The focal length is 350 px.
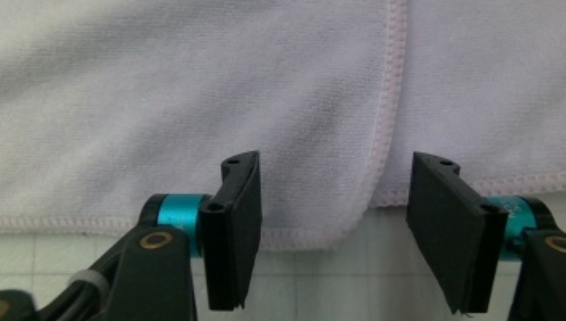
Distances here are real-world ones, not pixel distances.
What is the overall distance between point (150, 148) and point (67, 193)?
34mm

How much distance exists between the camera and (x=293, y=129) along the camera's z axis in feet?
0.388

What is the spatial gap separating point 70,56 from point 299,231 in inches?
4.16

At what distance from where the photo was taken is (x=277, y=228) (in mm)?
116

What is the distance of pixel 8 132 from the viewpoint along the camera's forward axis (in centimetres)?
13.2

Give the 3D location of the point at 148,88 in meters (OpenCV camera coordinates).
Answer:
(-0.048, -0.026, 0.126)

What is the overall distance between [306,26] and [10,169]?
12.0 centimetres

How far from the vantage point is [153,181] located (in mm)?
123

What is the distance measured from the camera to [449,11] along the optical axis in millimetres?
114

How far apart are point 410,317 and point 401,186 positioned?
42 mm

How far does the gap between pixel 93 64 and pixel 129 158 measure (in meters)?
0.038

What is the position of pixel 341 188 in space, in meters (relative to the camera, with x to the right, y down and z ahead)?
(0.019, 0.009, 0.114)

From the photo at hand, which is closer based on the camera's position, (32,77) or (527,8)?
(527,8)

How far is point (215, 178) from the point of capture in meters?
0.120

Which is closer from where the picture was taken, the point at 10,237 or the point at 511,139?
the point at 511,139

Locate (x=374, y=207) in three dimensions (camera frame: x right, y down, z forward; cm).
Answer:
(3.0, 1.5, 11.2)

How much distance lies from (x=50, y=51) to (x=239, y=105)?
7.5 centimetres

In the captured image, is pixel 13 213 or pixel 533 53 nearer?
pixel 533 53

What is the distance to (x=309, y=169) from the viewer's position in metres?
0.116

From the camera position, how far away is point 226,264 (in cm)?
7.1

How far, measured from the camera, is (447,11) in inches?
4.51
